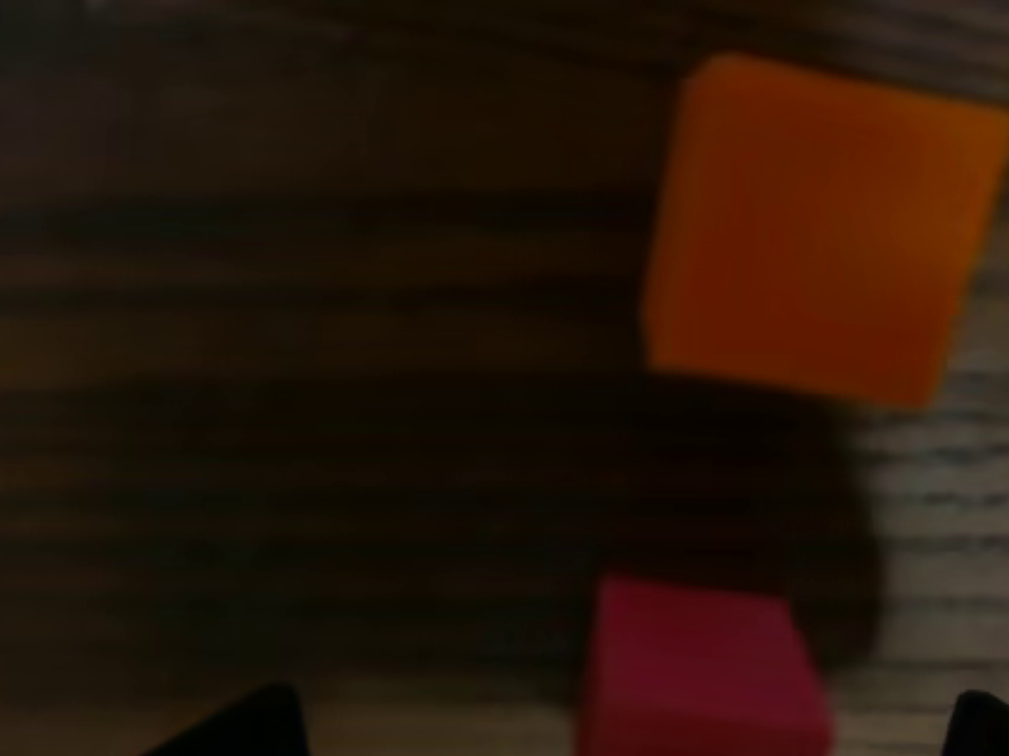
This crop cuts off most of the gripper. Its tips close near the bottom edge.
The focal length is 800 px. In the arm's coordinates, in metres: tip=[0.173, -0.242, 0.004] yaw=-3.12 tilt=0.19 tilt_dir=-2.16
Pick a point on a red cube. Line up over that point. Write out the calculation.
Red cube: pixel (695, 730)
Going straight down, the gripper lands at: (616, 740)
Error right in the picture ~ 0.008 m
Error up in the picture ~ 0.011 m
Picture right, in the arm's axes = (cos(yaw), sin(yaw)) = (cos(-3.12), sin(-3.12)) = (-1.000, -0.022)
Picture up, in the arm's axes = (-sin(yaw), cos(yaw)) = (0.022, -1.000)
Move = error right * picture right + error up * picture up = 0.008 * (-1.000, -0.022) + 0.011 * (0.022, -1.000) = (-0.008, -0.011) m
Goal = tip + move = (0.173, -0.242) + (-0.008, -0.011) = (0.165, -0.253) m
Distance to move = sqrt((-0.008)**2 + (-0.011)**2) = 0.014 m
Already lined up (within 0.02 m)? 0.014 < 0.02, so yes
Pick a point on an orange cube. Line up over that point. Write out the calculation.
Orange cube: pixel (830, 227)
Going straight down, the gripper lands at: (616, 740)
Error right in the picture ~ 0.017 m
Error up in the picture ~ 0.061 m
Picture right, in the arm's axes = (cos(yaw), sin(yaw)) = (cos(-3.12), sin(-3.12)) = (-1.000, -0.022)
Picture up, in the arm's axes = (-sin(yaw), cos(yaw)) = (0.022, -1.000)
Move = error right * picture right + error up * picture up = 0.017 * (-1.000, -0.022) + 0.061 * (0.022, -1.000) = (-0.016, -0.061) m
Goal = tip + move = (0.173, -0.242) + (-0.016, -0.061) = (0.157, -0.303) m
Distance to move = sqrt((-0.016)**2 + (-0.061)**2) = 0.063 m
Already lined up (within 0.02 m)? 0.063 >= 0.02, so no
